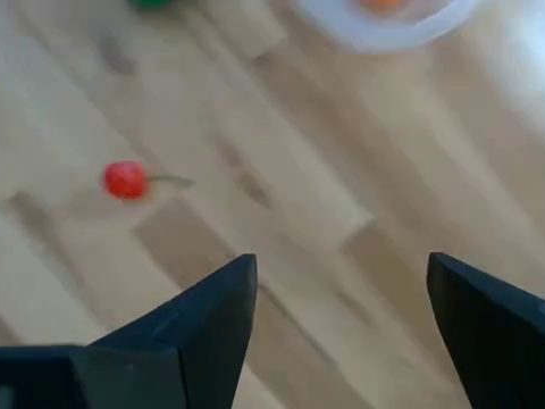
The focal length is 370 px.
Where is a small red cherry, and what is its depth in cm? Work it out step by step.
Pixel: (125, 174)
Edge pixels: (103, 180), (148, 180)
Span in pixels = 148 - 103 = 45 px
Real span: about 2.9 cm
Depth = focal length * real span / span in pixels = 370 * 2.9 / 45 = 23.8 cm
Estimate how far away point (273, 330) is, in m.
0.26
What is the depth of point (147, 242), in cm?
25.3
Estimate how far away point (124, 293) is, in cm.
25.0
